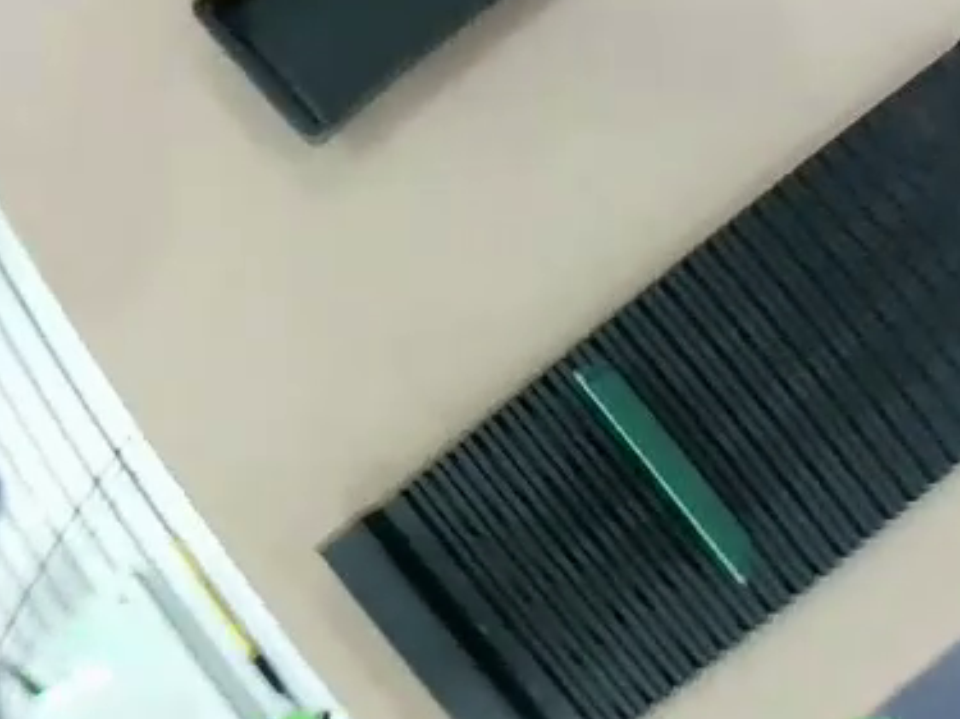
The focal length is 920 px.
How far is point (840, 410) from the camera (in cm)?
46.5
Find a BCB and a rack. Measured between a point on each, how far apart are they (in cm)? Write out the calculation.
BCB: at (664, 469), depth ≈ 44.7 cm
Rack: at (779, 410), depth ≈ 46.7 cm
Offset across the image ≈ 7.0 cm
Depth offset = 46.7 − 44.7 = 2.0 cm
Distance = √(offset across the image² + depth offset²) = √(7.0² + 2.0²) = 7.3 cm
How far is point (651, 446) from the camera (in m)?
0.45
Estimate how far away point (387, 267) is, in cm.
49.7
